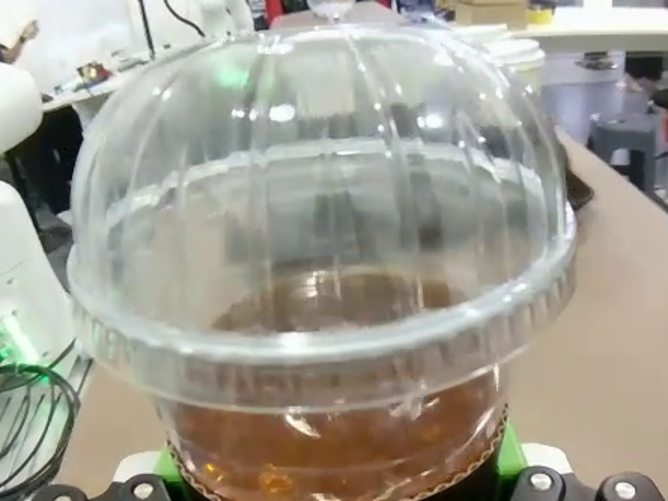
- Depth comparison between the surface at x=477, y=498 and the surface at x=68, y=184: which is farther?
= surface at x=68, y=184
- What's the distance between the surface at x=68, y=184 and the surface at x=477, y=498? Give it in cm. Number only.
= 293.2
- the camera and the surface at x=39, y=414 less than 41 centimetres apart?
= No
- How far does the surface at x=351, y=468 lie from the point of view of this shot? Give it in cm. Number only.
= 8.6
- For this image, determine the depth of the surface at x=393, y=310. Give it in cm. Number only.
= 8.0
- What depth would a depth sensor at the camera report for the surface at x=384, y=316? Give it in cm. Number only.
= 8.0
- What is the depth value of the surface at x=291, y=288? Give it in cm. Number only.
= 8.0
